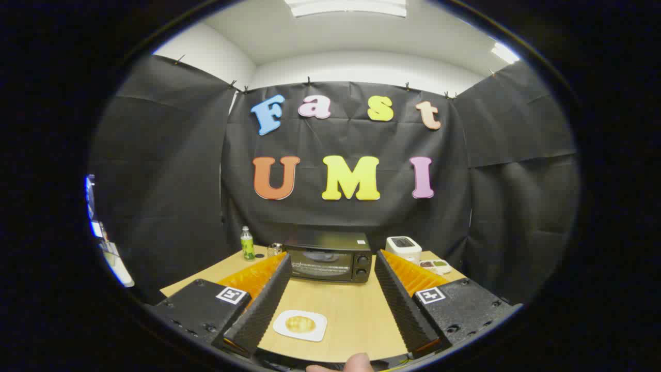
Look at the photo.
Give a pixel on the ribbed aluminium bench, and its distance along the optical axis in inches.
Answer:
I don't see the ribbed aluminium bench anywhere in the frame.
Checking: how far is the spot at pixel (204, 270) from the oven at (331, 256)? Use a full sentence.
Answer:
Measured in 3D, the distance from the spot at pixel (204, 270) to the oven at (331, 256) is 24.0 inches.
